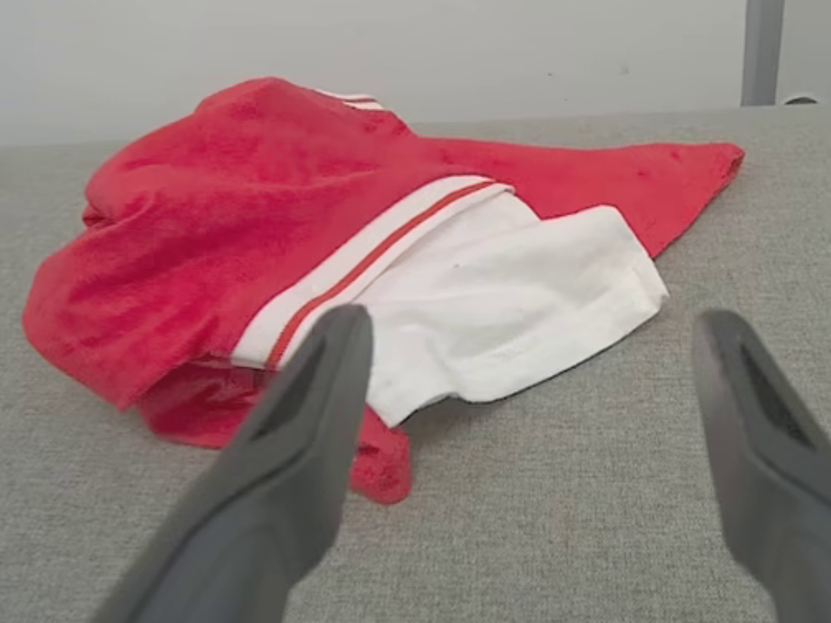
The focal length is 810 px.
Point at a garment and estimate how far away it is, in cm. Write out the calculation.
Position in the image: (278, 212)
Opposite edges: (57, 251), (626, 333)
Size in pixels = sqrt((626 - 57)^2 + (333 - 251)^2) = 575 px
Actual size ≈ 19.3 cm
Distance from the camera = focal length * actual size / size in pixels = 810 * 19.3 / 575 = 27.2 cm
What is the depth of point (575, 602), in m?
0.23
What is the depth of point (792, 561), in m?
0.08
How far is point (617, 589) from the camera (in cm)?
22.7
